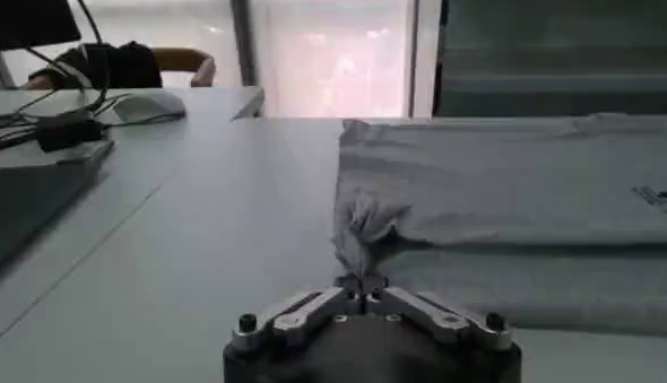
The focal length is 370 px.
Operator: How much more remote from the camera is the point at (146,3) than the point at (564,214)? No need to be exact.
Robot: Close to 128 centimetres.
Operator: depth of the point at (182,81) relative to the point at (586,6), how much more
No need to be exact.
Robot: That's about 47 centimetres.
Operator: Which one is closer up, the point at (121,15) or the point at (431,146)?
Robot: The point at (431,146) is in front.
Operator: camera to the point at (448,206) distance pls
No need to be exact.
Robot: Around 29 centimetres.
